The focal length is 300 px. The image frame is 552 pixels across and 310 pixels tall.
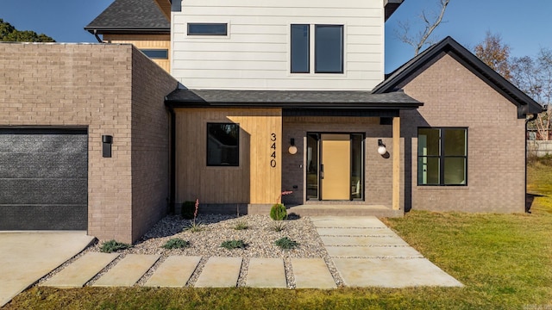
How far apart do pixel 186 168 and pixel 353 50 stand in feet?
21.6

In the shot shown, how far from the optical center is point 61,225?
21.2ft

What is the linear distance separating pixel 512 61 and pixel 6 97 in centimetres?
3522

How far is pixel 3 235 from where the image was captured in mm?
6254

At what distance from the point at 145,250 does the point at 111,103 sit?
309cm

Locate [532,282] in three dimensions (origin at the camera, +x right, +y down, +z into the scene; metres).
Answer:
(4.00, 1.98, 4.74)

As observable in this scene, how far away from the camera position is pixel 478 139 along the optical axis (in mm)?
9859

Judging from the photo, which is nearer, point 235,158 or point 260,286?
point 260,286

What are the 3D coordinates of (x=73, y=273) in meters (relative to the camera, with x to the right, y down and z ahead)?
(-3.18, 1.87, 4.79)

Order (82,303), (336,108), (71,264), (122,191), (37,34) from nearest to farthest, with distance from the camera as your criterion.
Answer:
1. (82,303)
2. (71,264)
3. (122,191)
4. (336,108)
5. (37,34)

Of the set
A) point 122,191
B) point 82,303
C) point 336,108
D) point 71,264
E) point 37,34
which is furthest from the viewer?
point 37,34

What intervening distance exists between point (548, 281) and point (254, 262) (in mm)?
4696

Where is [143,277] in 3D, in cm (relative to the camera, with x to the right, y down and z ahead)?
(-206, 191, 474)

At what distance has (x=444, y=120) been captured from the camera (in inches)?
387

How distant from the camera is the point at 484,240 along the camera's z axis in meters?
6.81

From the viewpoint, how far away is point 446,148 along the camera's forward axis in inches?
392

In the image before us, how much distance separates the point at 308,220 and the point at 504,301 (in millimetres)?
4922

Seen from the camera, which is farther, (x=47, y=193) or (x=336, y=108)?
(x=336, y=108)

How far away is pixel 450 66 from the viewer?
385 inches

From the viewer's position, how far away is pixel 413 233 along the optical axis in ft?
23.9

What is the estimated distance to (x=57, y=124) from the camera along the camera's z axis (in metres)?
6.32

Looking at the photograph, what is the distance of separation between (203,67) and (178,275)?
712 centimetres

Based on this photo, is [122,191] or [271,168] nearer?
[122,191]
